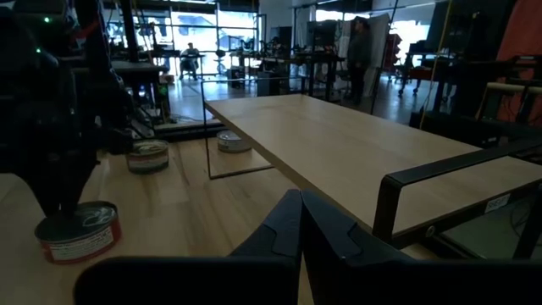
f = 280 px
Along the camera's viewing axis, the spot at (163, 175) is 20.8 in out.
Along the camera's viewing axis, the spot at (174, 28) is 129.9 in out.
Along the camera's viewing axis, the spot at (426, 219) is 6.1 in out.
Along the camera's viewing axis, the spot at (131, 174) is 20.9 in out.
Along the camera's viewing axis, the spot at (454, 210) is 6.5 in out.
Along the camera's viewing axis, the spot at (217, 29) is 136.8 in out.
